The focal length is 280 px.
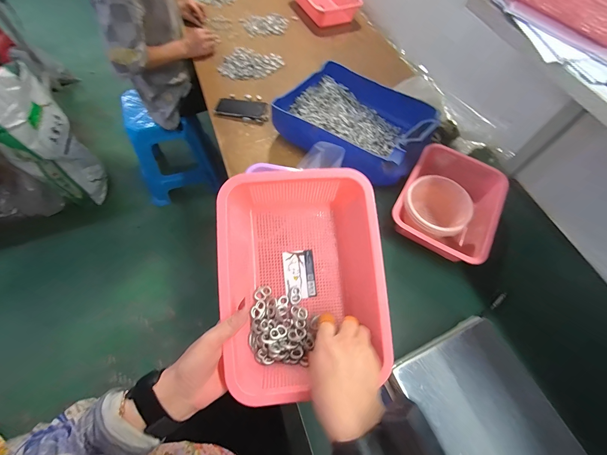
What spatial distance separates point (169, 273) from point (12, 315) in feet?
2.507

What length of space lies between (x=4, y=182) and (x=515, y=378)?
2126mm

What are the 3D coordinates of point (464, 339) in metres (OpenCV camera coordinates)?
(0.295, 0.204, 0.508)

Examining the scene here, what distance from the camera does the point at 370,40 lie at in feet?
3.832

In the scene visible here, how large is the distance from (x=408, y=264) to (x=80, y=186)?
1.588 metres

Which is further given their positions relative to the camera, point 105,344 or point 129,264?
point 129,264

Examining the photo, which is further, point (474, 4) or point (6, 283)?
point (6, 283)

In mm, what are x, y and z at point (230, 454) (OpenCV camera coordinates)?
(-102, 317, 388)

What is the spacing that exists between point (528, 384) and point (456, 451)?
0.180 m

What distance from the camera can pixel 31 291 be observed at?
1401 mm

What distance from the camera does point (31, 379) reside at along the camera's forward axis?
1.255m

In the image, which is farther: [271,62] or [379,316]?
[271,62]

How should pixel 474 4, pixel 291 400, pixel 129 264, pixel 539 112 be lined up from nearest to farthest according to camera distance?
1. pixel 291 400
2. pixel 474 4
3. pixel 539 112
4. pixel 129 264

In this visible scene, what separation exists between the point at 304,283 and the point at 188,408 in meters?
0.196

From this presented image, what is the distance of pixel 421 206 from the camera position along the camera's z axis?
2.419 ft

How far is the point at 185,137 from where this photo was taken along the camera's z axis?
131.5cm

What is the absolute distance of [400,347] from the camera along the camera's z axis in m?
0.540

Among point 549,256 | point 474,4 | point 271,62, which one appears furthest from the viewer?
point 271,62

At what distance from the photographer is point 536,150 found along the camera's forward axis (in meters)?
0.723

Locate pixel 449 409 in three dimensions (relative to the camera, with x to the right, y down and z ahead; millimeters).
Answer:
(237, 296, 451)

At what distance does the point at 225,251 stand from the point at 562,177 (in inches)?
35.54

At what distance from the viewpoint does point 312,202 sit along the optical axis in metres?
0.417

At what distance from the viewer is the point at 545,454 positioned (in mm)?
429
